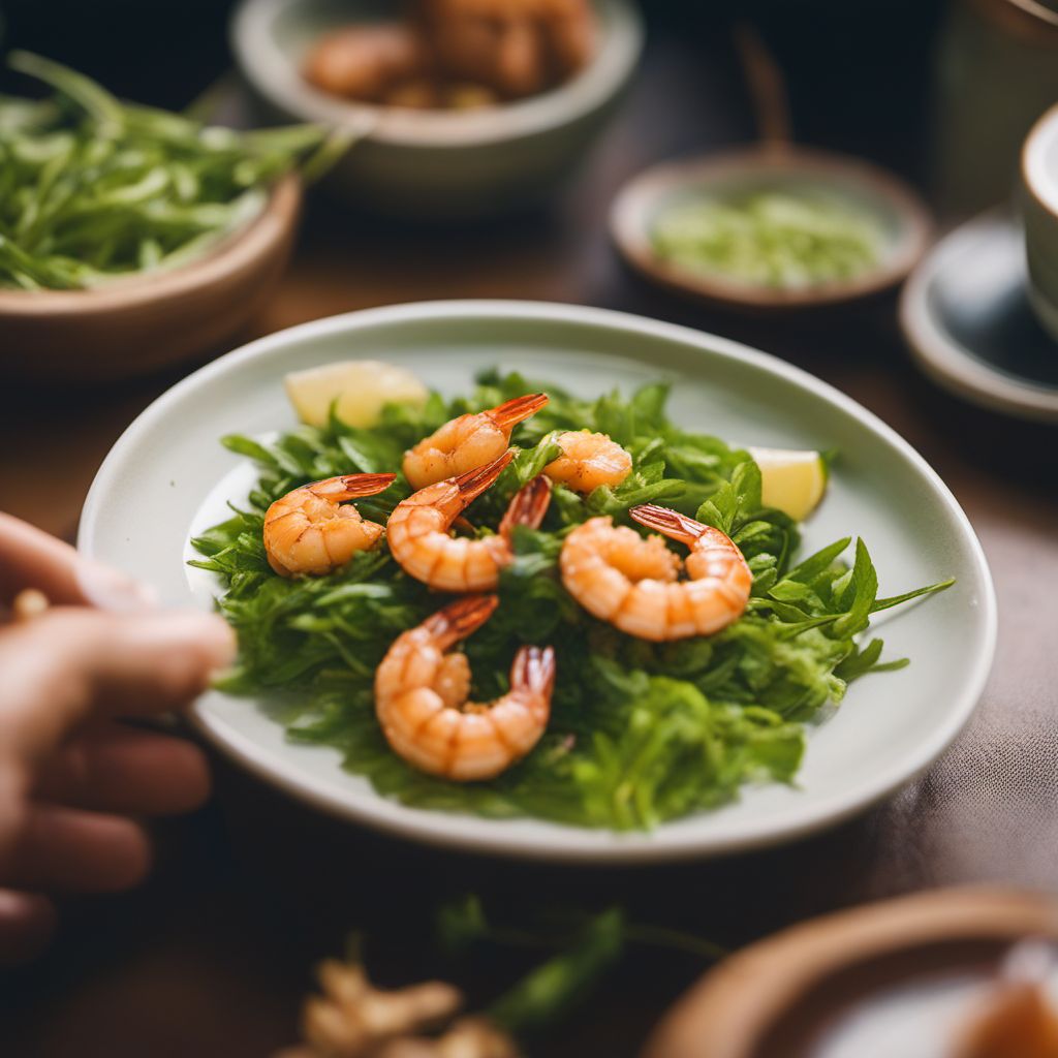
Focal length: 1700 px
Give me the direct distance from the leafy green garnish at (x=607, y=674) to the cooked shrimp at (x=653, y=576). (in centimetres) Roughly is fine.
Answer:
3 centimetres
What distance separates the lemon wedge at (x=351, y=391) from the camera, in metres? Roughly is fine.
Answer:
0.51 metres
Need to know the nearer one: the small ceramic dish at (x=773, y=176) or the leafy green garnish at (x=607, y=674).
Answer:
The leafy green garnish
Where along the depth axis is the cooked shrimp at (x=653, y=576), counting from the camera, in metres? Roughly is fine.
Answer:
0.44 metres
